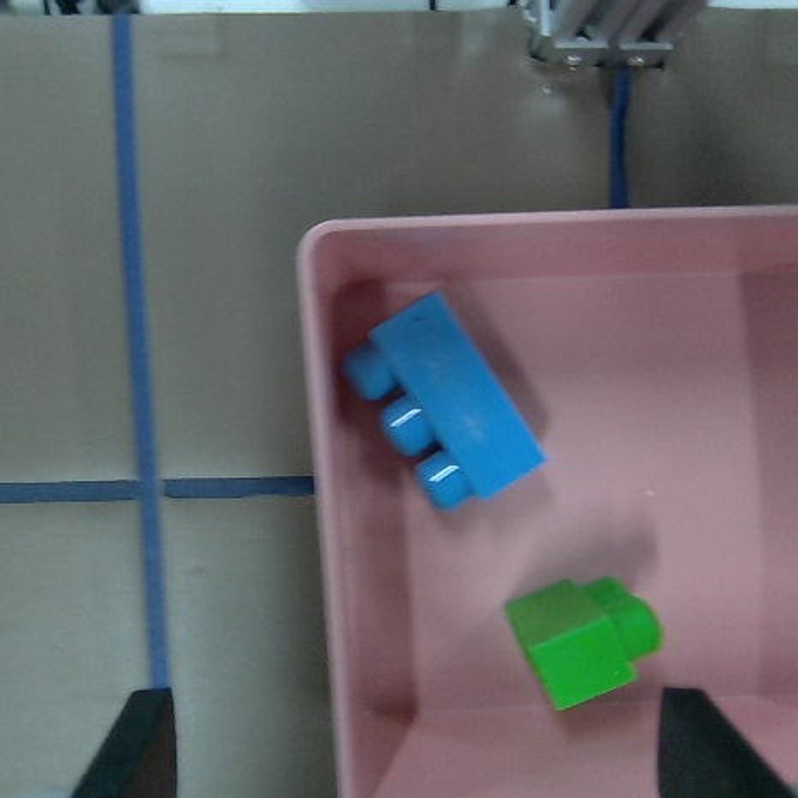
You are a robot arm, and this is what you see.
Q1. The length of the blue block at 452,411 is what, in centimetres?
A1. About 9.6 cm.

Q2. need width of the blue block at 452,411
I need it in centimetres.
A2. About 5.7 cm.

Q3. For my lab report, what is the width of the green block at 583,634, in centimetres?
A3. That'd be about 6.1 cm.

